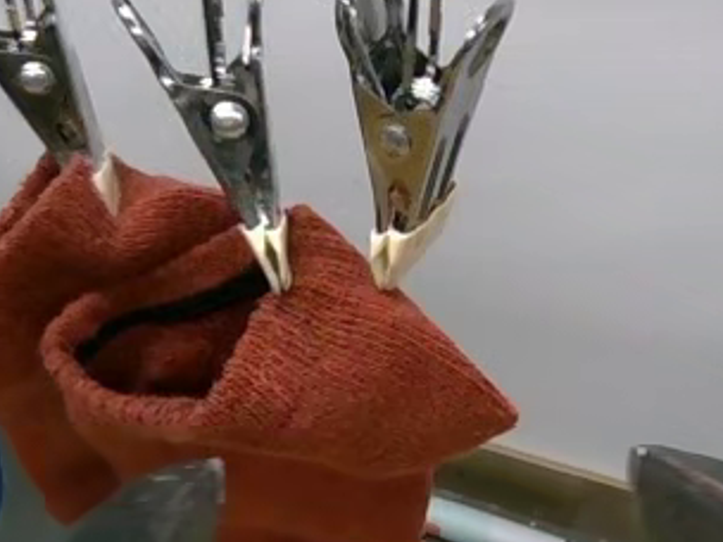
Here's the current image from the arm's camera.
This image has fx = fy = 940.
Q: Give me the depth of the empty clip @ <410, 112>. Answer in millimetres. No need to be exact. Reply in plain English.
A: Approximately 218 mm.
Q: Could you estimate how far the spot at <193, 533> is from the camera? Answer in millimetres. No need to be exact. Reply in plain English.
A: The spot at <193, 533> sits about 84 mm away.
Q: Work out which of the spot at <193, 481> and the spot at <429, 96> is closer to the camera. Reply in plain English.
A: That's the spot at <193, 481>.
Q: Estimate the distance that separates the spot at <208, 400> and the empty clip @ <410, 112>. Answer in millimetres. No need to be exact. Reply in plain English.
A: Best guess: 81 mm.
